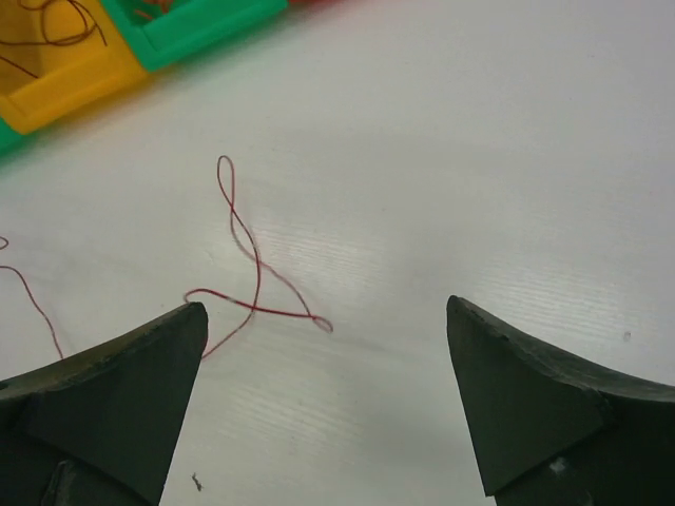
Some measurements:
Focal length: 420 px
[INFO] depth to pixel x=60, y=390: 7.3 cm
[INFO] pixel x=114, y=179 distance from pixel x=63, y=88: 7.5 cm
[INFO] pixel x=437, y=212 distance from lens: 28.3 cm
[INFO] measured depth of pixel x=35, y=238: 34.9 cm
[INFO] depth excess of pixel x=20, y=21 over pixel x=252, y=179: 5.3 cm
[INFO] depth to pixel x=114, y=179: 34.3 cm
